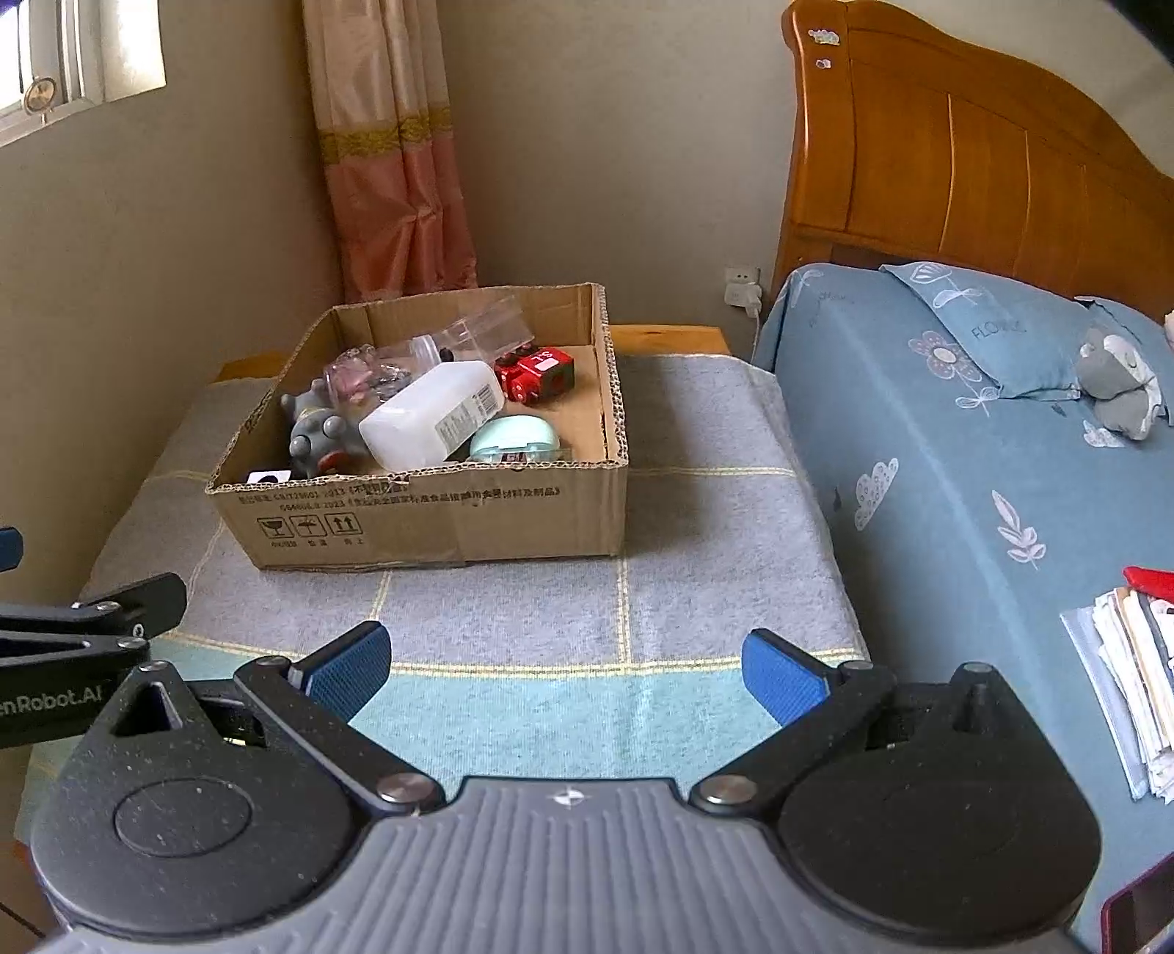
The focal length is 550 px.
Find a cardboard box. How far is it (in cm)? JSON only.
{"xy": [454, 511], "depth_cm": 29.9}
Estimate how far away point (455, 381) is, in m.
0.35
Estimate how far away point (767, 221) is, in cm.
111.2
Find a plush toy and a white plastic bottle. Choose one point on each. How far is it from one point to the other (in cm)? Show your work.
Plush toy: pixel (323, 445), depth ≈ 35.0 cm
White plastic bottle: pixel (413, 432), depth ≈ 33.2 cm
Difference across the image ≈ 7.2 cm
Depth difference = 35.0 - 33.2 = 1.8 cm
Total distance = √(difference across the image² + depth difference²) = √(7.2² + 1.8²) = 7.4 cm
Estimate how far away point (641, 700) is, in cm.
27.6
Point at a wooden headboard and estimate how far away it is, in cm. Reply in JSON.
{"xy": [939, 147], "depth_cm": 77.3}
